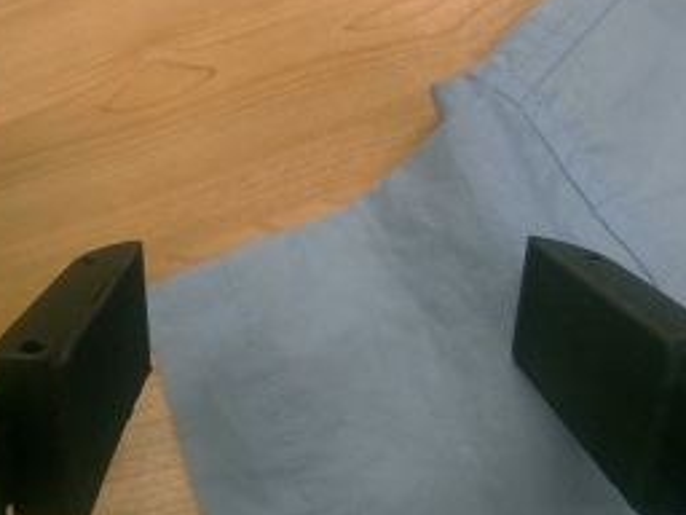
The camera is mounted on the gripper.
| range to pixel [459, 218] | 12.5 cm |
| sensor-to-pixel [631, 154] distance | 13.6 cm |
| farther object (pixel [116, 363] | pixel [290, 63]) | pixel [290, 63] |
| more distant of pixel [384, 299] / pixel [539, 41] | pixel [539, 41] |
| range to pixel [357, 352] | 11.9 cm |
